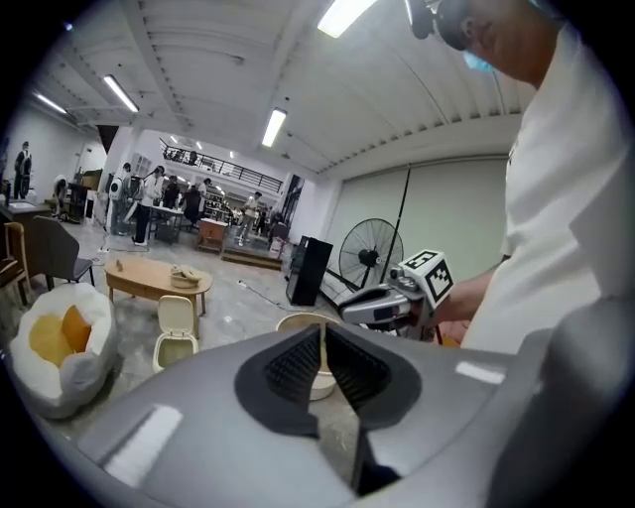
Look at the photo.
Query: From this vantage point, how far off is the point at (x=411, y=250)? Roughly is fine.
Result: 179 cm
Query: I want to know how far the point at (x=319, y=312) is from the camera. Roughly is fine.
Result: 223 cm
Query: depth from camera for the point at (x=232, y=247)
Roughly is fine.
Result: 334 cm
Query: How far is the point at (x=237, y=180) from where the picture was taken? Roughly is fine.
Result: 441 cm
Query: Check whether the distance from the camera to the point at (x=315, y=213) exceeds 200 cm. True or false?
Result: true
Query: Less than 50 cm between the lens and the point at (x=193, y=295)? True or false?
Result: false
